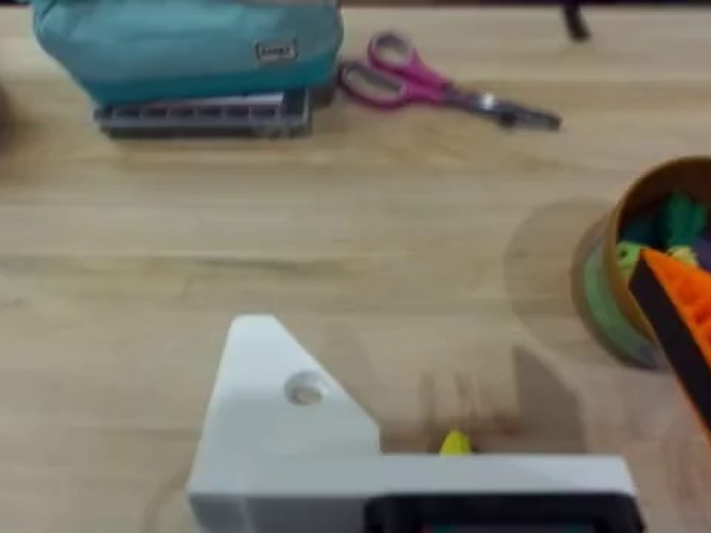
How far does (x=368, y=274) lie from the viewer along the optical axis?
0.474m

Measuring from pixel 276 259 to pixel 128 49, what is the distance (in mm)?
209

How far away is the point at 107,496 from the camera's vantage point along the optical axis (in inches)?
15.77

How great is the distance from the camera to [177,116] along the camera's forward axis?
52.9 centimetres

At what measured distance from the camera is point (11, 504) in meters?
0.401

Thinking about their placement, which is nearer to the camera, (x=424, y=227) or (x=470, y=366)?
(x=470, y=366)

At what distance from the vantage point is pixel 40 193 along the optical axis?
1.753ft

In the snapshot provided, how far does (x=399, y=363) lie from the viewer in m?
0.436

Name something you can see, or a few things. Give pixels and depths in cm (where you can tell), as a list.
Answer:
- teal pouch [188, 46]: 44.7 cm
- bare white holder [277, 415]

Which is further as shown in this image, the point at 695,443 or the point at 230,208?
the point at 230,208

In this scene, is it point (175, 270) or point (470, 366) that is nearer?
point (470, 366)

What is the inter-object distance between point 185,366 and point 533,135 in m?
0.390

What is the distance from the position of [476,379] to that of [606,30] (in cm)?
43.2

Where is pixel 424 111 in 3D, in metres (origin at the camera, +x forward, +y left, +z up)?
(0.552, -0.071, 0.158)

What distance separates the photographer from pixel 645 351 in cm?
39.1

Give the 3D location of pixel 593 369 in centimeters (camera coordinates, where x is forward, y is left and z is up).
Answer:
(42.4, -19.0, -8.2)

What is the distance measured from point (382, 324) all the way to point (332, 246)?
8.9 centimetres

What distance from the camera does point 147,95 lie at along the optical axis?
1.665 ft
